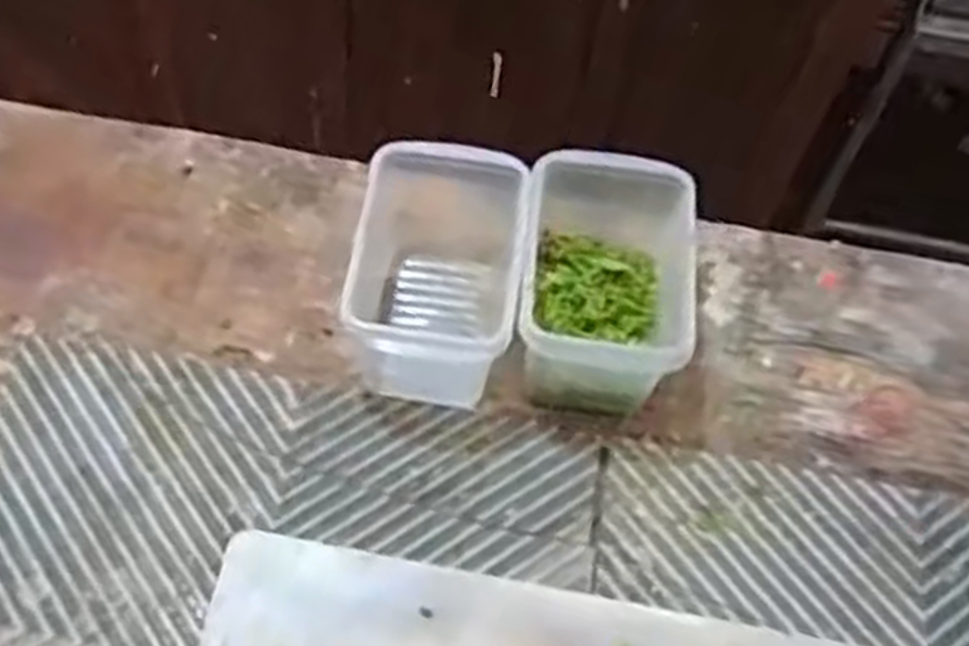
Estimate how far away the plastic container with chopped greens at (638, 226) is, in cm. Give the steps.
Edges: (607, 152), (607, 411)
Physical span ≈ 17.1 cm
Span in pixels = 411 - 152 = 259 px
Focal length ≈ 1100 px
Distance from the camera = focal length · physical span / span in pixels = 1100 · 17.1 / 259 = 72.6 cm
